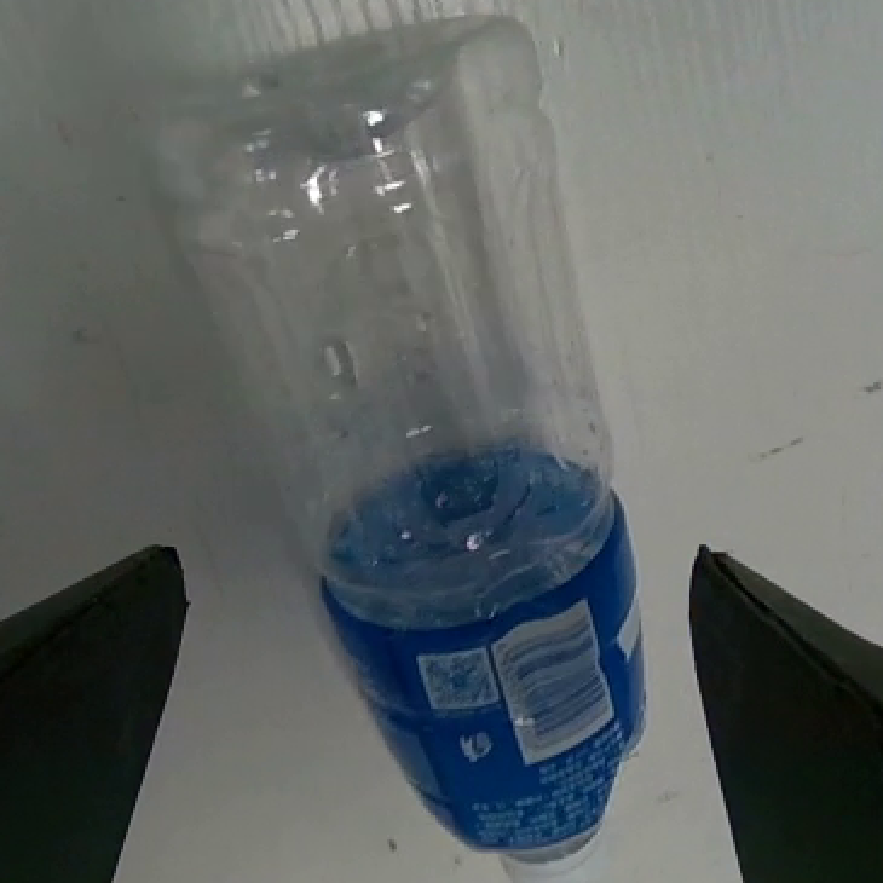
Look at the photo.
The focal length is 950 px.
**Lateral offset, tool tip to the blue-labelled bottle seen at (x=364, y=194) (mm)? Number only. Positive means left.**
+17

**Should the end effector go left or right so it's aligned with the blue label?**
right

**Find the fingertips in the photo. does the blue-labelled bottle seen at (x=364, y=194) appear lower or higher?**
higher

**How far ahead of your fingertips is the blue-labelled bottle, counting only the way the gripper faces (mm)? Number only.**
86

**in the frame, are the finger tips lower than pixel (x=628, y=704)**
no

